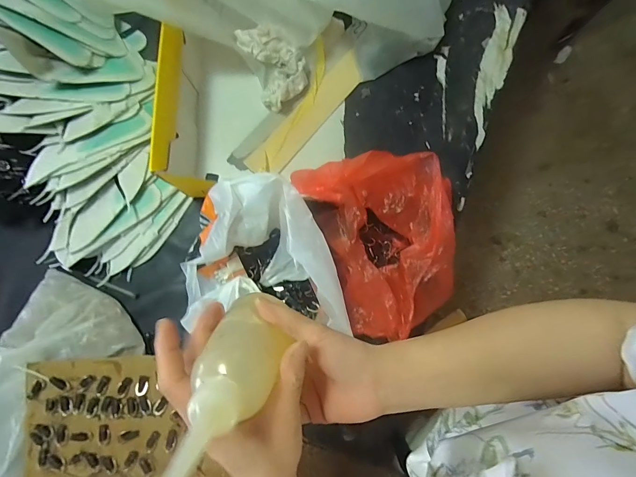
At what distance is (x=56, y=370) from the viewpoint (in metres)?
0.45

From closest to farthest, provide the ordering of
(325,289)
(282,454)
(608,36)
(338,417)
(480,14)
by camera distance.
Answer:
(282,454)
(338,417)
(325,289)
(480,14)
(608,36)

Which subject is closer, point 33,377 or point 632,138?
point 33,377

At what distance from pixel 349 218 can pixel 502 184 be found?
1124mm

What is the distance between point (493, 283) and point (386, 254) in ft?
3.06

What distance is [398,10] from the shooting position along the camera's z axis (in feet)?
1.55

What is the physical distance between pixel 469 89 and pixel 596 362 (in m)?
0.45

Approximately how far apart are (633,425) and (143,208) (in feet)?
1.83

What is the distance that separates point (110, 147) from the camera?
0.49 m

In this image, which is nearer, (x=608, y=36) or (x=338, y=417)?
(x=338, y=417)

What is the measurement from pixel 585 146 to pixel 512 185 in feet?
1.19

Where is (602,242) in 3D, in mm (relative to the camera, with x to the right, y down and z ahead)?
(1091, 13, 1300)

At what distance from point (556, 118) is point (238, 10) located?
4.514 ft

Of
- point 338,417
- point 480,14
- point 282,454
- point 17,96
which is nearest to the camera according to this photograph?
point 282,454

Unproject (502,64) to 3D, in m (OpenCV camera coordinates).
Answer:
(0.306, -0.288, 0.560)

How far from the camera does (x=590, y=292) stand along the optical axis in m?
1.25

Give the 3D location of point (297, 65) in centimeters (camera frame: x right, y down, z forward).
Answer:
(-3.2, -26.5, 51.9)

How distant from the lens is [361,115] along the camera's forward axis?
54.7cm

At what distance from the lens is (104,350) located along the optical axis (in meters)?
0.47

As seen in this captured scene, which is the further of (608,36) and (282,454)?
(608,36)

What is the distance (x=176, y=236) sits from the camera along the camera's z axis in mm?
535

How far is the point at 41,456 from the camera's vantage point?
443mm

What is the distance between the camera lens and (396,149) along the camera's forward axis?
1.755 ft
